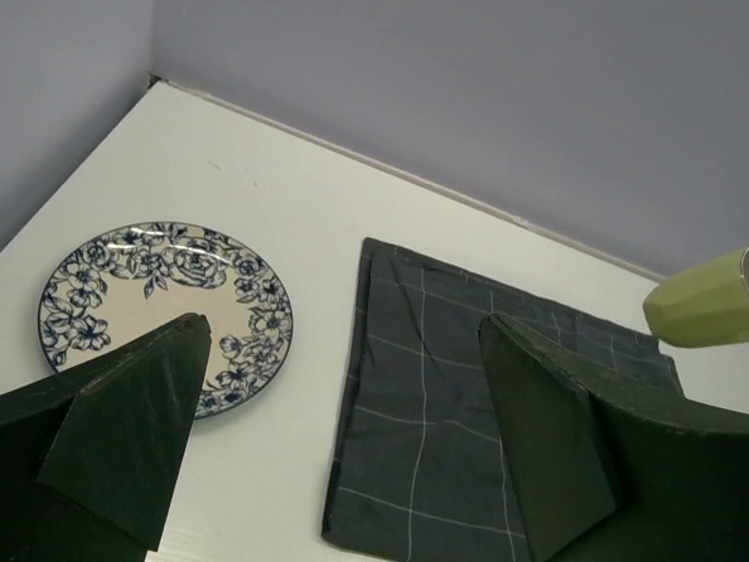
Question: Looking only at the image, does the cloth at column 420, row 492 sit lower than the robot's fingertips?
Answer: yes

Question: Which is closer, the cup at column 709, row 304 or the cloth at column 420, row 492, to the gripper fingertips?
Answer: cloth

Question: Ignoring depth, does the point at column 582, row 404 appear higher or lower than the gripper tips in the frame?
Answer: lower

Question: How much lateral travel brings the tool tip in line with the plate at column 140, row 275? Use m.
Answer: 0.211 to the left

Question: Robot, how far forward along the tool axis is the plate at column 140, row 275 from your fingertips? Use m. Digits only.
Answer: 0.213

